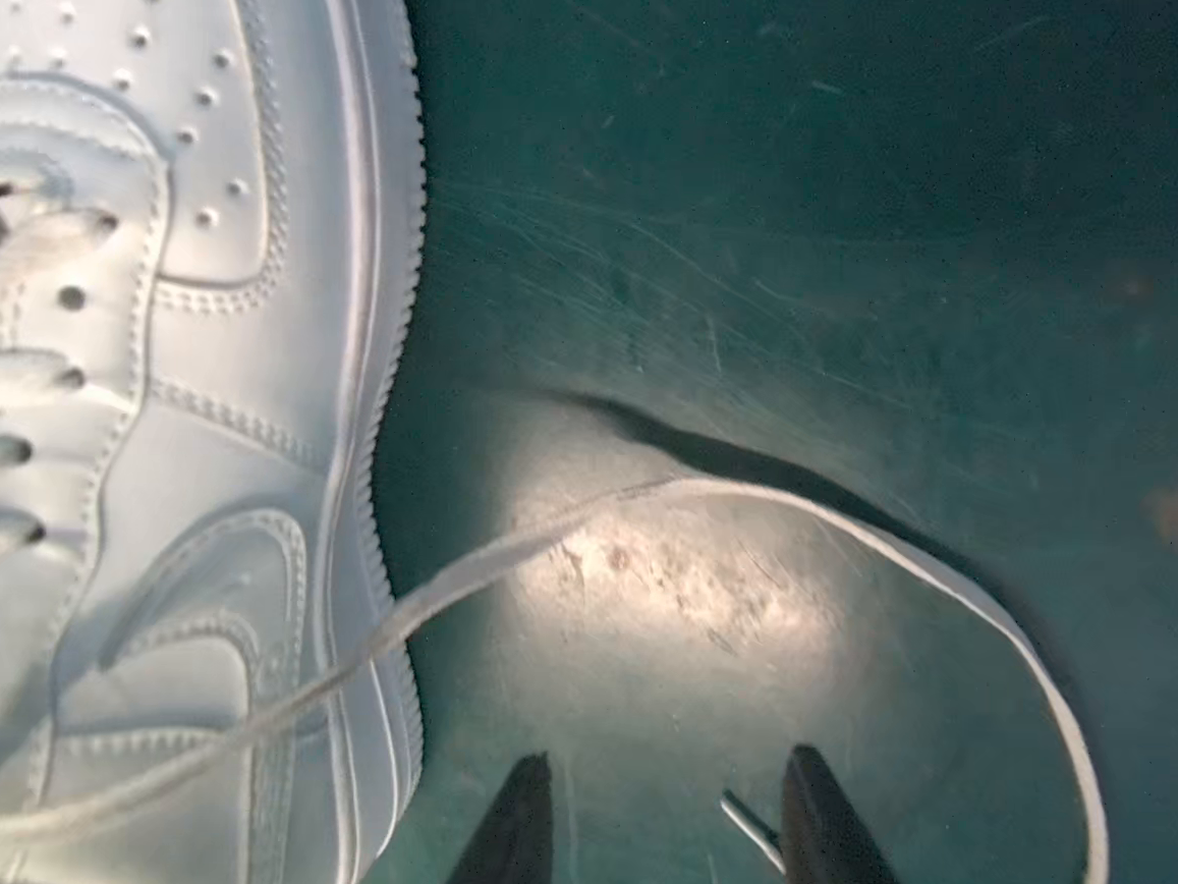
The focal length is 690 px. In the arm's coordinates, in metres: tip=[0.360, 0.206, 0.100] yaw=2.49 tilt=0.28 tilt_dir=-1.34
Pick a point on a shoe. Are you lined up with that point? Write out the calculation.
Shoe: at (143, 579)
Spot straight below the gripper: (719, 500)
Offset right in the image ≈ -0.096 m
Offset up in the image ≈ 0.010 m (measured parallel to the ground, though from here the point appears below the landing spot)
Image right, in the arm's axes = (cos(yaw), sin(yaw)) = (cos(2.49), sin(2.49)) = (-0.795, 0.606)
Image up, in the arm's axes = (-sin(yaw), cos(yaw)) = (-0.606, -0.795)
Move = offset right × image right + offset up × image up = -0.096 × (-0.795, 0.606) + 0.010 × (-0.606, -0.795) = (0.070, -0.066) m
Goal = tip + move = (0.360, 0.206) + (0.070, -0.066) = (0.430, 0.140) m
Distance to move = √(0.070² + (-0.066)²) = 0.096 m
Lined up (within 0.02 m)? 0.096 ≥ 0.02, so no
